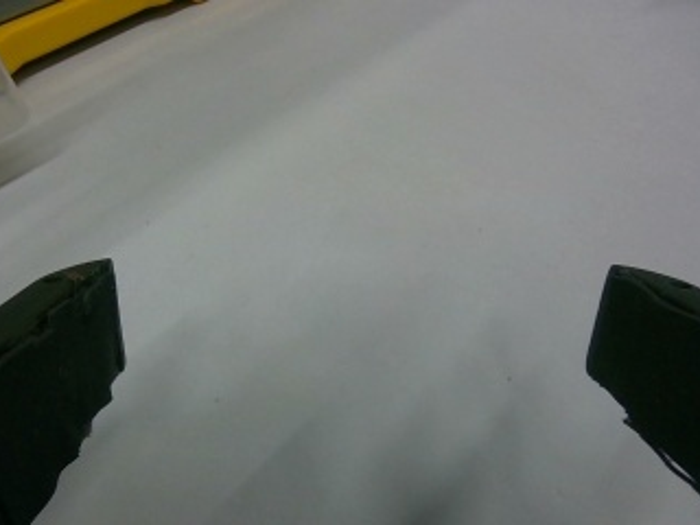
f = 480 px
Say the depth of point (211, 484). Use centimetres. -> 12.3 centimetres
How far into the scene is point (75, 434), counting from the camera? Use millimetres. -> 71 millimetres
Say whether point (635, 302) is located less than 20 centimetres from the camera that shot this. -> yep
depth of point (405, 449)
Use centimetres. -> 13.2 centimetres
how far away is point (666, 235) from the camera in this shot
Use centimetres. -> 18.2 centimetres
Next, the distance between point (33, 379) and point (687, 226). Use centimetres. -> 21.0 centimetres
